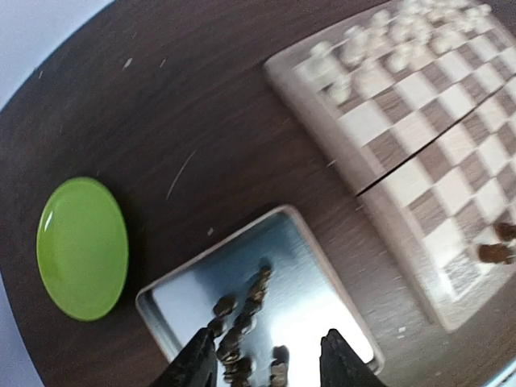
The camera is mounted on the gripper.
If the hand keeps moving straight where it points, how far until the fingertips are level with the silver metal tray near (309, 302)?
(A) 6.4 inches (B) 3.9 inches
(B)

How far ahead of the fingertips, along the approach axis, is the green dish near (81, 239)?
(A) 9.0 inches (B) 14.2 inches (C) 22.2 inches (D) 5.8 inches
(D)

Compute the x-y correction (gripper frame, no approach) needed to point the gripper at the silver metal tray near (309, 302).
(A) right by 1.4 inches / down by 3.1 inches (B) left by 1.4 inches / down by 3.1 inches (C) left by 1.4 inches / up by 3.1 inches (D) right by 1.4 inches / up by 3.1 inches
(A)

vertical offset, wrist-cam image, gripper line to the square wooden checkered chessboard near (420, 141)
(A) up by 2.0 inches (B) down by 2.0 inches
(A)

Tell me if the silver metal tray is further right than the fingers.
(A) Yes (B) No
(A)

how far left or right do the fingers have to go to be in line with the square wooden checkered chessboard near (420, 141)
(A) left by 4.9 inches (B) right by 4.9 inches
(B)

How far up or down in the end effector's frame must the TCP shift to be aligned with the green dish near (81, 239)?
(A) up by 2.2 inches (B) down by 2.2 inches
(B)

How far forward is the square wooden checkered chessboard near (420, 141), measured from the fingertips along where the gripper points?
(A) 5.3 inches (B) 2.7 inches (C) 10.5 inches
(A)

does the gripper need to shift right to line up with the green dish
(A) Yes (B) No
(B)

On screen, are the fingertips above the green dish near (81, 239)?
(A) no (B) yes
(A)

